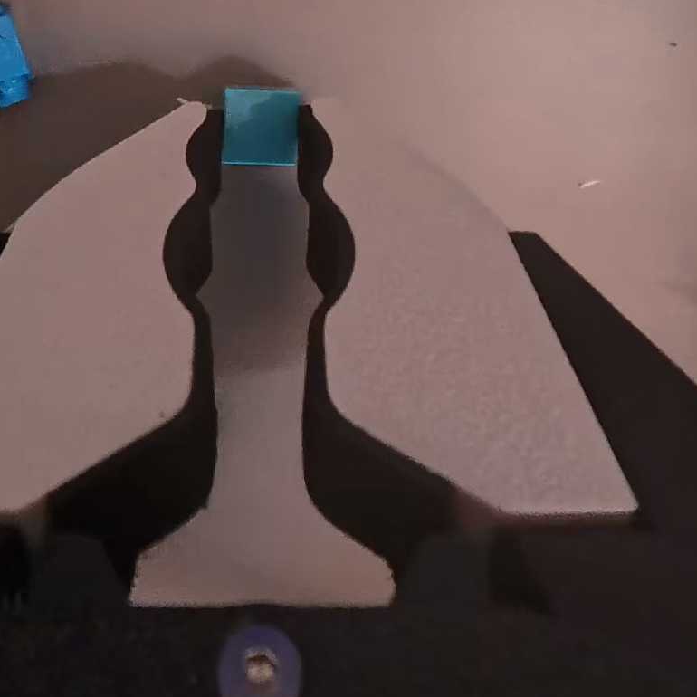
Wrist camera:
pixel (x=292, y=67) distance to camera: 14.1 centimeters
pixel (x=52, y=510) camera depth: 6.7 centimeters
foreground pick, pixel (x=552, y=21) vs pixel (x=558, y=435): Pixel (x=558, y=435)
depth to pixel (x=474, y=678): 5.8 centimeters
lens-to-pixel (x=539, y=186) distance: 16.3 centimeters
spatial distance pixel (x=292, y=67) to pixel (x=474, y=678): 11.6 centimeters
